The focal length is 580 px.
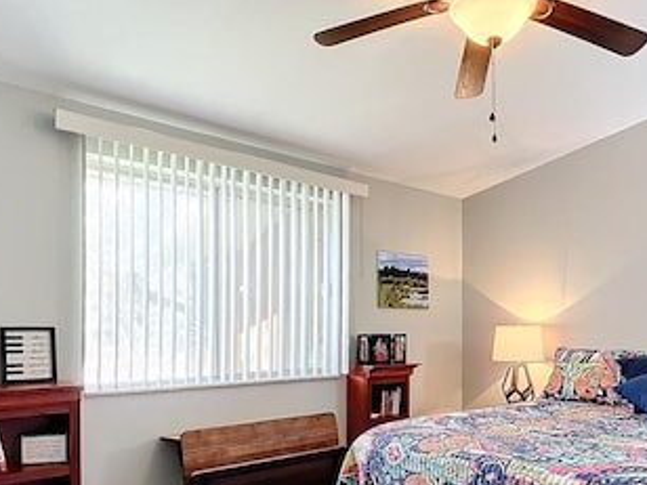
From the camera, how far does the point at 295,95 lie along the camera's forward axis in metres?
3.28

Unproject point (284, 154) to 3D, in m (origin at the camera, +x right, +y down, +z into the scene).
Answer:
(-0.20, -0.54, 4.00)

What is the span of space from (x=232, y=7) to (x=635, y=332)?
2.99 metres

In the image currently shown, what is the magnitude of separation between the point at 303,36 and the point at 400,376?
7.55 feet

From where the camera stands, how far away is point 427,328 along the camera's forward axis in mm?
4589

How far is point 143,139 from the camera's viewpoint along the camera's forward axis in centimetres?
337

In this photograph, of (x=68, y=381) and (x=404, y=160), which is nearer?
(x=68, y=381)

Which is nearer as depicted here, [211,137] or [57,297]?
[57,297]

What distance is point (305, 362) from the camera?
12.8 ft

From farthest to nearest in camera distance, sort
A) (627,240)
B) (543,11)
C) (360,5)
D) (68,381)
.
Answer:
(627,240)
(68,381)
(360,5)
(543,11)

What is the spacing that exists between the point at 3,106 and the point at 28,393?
4.41ft

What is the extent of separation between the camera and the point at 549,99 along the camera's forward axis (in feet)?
11.1

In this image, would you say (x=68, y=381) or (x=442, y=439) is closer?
(x=442, y=439)

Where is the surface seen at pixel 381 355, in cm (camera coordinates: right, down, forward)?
(43, 82, 408)

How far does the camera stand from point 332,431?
3.75 metres

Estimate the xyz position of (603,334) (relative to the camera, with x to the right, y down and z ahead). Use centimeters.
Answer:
(197, 64, 371)

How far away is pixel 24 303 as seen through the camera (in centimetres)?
305

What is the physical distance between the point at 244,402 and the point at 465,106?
2226 millimetres

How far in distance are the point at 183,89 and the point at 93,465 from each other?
1.95 meters

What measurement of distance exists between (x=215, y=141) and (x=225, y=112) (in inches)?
12.5

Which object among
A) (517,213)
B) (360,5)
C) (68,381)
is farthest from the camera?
(517,213)

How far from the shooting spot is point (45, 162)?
321 cm

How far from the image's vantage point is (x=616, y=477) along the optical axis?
152cm
